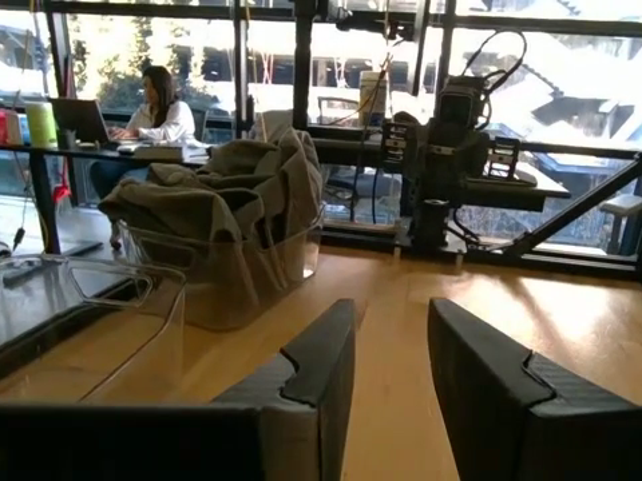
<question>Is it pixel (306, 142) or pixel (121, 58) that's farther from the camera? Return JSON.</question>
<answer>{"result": "pixel (121, 58)"}</answer>
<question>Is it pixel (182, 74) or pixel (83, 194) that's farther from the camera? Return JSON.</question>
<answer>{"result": "pixel (83, 194)"}</answer>
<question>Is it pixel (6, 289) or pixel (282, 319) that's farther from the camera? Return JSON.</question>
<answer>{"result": "pixel (282, 319)"}</answer>
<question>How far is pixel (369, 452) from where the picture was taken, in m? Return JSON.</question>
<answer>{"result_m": 0.324}</answer>
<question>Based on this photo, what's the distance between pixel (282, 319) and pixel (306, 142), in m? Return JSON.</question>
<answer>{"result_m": 0.226}</answer>
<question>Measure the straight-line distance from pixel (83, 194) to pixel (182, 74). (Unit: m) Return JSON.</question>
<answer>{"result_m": 1.635}</answer>
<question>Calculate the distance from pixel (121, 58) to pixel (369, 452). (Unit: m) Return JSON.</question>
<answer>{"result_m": 4.074}</answer>
